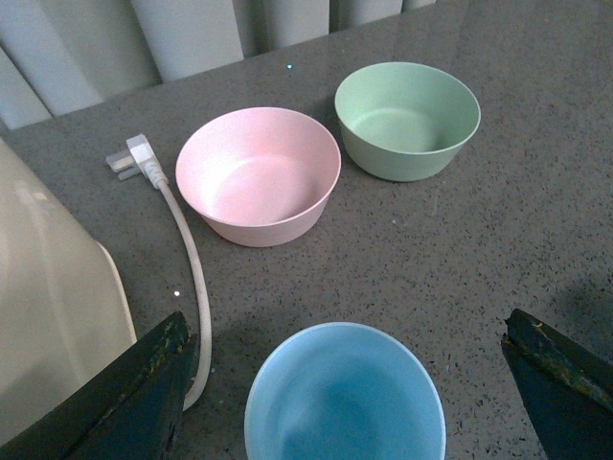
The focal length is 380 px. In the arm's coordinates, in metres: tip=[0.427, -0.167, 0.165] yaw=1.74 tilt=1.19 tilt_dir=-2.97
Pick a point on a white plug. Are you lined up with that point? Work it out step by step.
White plug: at (134, 157)
Where the gripper would land if lowered vertically: (320, 430)
Offset right in the picture ≈ -0.150 m
Offset up in the picture ≈ 0.195 m
Picture right, in the arm's axes = (cos(yaw), sin(yaw)) = (cos(1.74), sin(1.74)) = (-0.168, 0.986)
Picture up, in the arm's axes = (-sin(yaw), cos(yaw)) = (-0.986, -0.168)
Move = offset right · picture right + offset up · picture up = -0.150 · (-0.168, 0.986) + 0.195 · (-0.986, -0.168) = (-0.167, -0.181) m
New position = tip + move = (0.427, -0.167) + (-0.167, -0.181) = (0.260, -0.348) m
Distance to move = √((-0.167)² + (-0.181)²) = 0.246 m
Lined up (within 0.02 m)? 0.246 ≥ 0.02, so no
